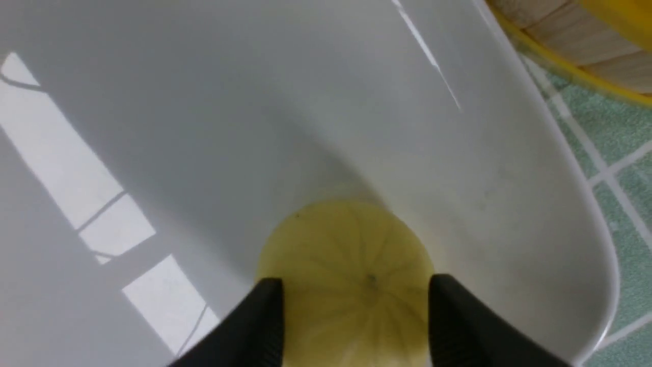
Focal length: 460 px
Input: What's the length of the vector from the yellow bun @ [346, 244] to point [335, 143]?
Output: 4.5 centimetres
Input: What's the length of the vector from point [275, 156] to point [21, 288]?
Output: 11.2 centimetres
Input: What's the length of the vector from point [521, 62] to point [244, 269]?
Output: 11.5 centimetres
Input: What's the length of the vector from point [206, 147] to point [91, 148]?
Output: 4.2 centimetres
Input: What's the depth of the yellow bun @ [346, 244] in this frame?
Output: 12.0 centimetres
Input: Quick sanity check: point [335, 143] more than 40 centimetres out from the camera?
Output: no
